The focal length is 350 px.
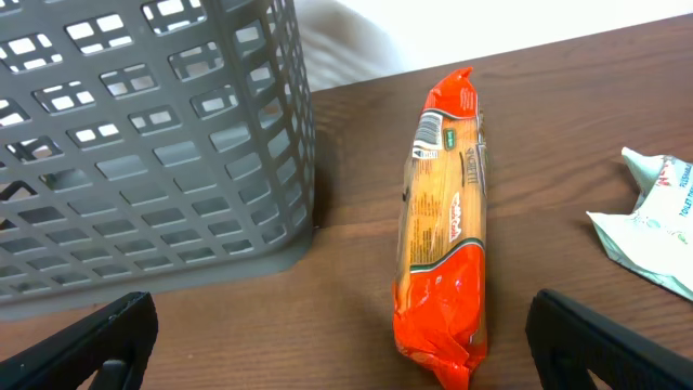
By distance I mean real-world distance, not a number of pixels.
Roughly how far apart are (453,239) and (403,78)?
402mm

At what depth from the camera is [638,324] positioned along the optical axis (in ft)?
0.69

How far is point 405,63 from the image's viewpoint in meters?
0.57

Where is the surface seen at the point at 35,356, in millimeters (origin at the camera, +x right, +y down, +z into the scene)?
(-55, 29, 62)

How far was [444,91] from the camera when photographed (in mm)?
356

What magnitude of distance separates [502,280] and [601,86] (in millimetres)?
321

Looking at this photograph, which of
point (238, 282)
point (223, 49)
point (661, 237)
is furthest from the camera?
point (238, 282)

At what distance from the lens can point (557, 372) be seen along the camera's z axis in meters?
0.08

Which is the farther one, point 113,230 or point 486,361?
point 113,230

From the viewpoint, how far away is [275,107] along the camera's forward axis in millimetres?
226

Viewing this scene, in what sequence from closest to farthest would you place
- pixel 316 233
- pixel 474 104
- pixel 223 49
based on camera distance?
pixel 223 49 → pixel 316 233 → pixel 474 104

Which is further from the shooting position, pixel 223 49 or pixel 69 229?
pixel 69 229

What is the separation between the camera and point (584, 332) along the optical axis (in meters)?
0.07

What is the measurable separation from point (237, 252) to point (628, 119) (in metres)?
0.41

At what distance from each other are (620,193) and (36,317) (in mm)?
533

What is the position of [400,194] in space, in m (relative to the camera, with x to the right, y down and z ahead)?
(0.057, 0.001, 0.350)

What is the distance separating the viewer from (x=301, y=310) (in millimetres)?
272

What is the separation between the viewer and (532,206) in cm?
30.1

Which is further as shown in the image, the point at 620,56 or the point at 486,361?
the point at 620,56

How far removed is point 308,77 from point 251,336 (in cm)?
44.2

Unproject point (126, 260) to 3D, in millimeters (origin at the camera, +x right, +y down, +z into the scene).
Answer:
(-164, 51, 263)

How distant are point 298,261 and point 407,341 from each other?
0.14 m

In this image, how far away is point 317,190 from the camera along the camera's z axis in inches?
15.16
